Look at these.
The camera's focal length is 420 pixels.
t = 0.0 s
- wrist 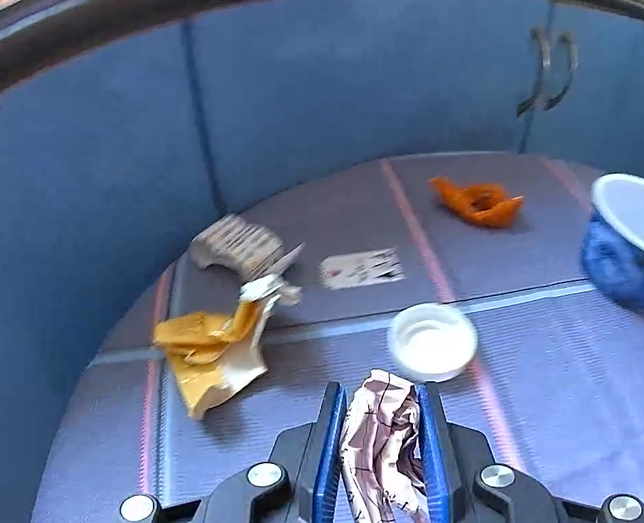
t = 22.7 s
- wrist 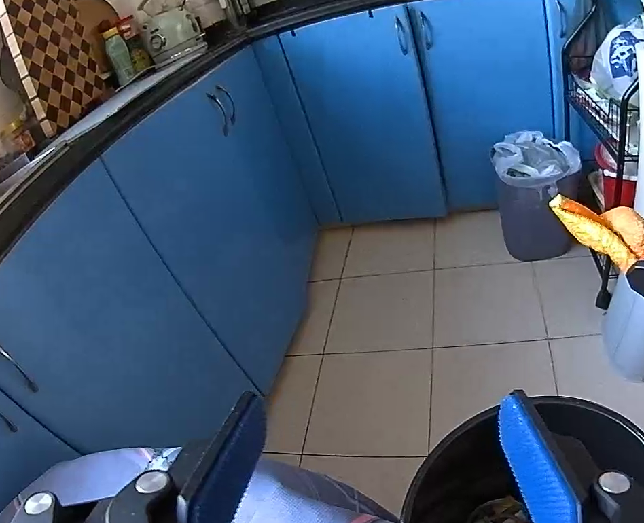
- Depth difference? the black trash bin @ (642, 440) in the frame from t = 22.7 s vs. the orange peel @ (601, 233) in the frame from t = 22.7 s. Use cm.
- Around 10.6 centimetres.
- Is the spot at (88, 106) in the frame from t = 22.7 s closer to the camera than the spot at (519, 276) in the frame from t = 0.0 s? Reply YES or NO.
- NO.
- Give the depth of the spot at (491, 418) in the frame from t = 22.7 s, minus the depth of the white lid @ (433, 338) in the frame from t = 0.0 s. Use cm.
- 10.3 centimetres.
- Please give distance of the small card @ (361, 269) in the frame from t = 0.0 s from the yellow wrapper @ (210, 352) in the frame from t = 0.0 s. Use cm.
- Around 9.8 centimetres.
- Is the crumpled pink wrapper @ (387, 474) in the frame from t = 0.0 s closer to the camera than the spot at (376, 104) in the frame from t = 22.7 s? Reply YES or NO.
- YES.
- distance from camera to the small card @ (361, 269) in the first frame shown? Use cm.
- Around 24.1 centimetres.
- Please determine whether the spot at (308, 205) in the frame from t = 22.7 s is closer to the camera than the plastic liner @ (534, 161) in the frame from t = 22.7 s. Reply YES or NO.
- NO.
